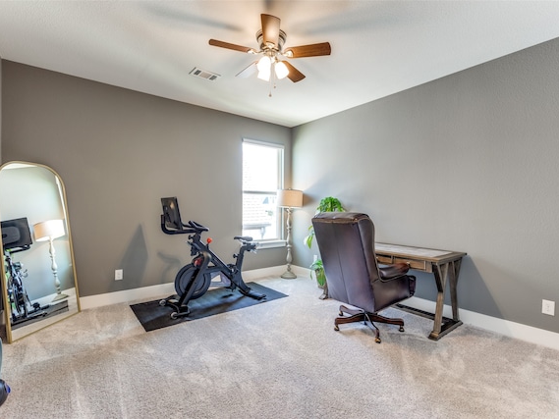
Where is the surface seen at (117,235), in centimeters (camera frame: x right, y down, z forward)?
(-195, 32, 350)

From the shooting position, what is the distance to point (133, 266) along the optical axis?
3.60 m

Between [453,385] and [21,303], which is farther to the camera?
[21,303]

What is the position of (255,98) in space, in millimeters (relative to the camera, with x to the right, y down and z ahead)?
(-310, -1469, 3834)

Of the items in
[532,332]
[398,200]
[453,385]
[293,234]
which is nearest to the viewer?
[453,385]

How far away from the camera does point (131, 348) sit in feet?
7.81

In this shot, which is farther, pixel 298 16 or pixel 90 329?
pixel 90 329

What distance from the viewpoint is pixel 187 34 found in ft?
7.97

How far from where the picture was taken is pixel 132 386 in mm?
1893

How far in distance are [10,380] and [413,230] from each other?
12.5ft

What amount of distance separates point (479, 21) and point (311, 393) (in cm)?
294

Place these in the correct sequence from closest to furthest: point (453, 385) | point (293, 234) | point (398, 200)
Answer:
point (453, 385), point (398, 200), point (293, 234)

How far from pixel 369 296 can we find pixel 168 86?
10.6 ft

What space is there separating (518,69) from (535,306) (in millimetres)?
2137

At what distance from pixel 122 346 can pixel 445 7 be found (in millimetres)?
3600

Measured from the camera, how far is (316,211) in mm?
4590

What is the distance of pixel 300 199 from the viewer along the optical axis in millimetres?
4674

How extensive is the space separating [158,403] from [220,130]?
3.50 meters

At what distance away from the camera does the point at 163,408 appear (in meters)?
1.69

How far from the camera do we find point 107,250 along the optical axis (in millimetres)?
3431

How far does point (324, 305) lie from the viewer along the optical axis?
343 centimetres

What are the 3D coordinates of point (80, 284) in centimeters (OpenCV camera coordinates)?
(-224, 84, 327)

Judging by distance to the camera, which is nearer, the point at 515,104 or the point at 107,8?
the point at 107,8
